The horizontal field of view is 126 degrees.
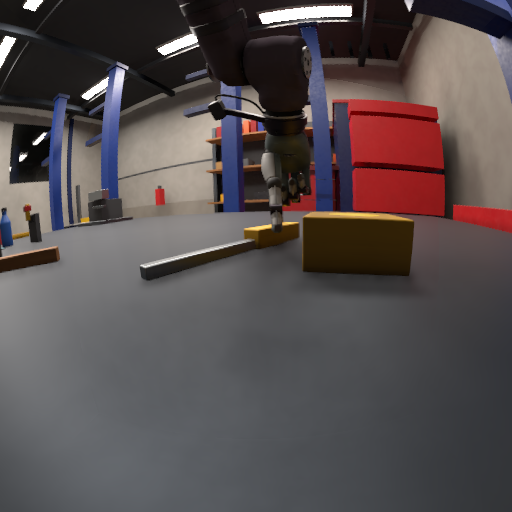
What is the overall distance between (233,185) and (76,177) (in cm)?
719.2

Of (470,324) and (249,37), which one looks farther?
(249,37)

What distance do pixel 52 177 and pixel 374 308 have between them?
21.482 feet

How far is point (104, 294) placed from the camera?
0.575ft

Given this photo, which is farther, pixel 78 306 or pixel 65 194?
pixel 65 194

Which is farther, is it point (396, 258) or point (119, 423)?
point (396, 258)

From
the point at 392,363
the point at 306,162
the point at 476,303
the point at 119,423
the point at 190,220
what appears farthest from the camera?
the point at 190,220

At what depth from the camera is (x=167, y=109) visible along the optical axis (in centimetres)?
612.2

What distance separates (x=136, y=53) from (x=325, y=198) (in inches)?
222.94

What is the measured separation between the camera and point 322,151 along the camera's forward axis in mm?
3199

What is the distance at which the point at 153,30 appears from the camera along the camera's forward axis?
292.9cm

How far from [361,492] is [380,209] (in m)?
3.29

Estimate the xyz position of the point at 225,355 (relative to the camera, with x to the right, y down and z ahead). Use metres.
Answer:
(-0.014, 0.047, 0.102)

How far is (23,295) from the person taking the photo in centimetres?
15.8

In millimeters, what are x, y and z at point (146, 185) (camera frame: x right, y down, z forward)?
(-3659, -2356, 6960)

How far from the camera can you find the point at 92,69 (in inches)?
141.46

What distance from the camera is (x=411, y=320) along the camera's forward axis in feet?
0.39

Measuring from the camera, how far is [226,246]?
29.7cm

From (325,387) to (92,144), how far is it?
589.0 centimetres

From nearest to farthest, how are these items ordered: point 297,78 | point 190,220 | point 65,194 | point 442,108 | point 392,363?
1. point 392,363
2. point 297,78
3. point 190,220
4. point 442,108
5. point 65,194

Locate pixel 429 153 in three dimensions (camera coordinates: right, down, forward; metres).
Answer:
(2.389, -1.411, 2.366)

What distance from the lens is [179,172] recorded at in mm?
6476

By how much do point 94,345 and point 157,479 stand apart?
0.292 feet
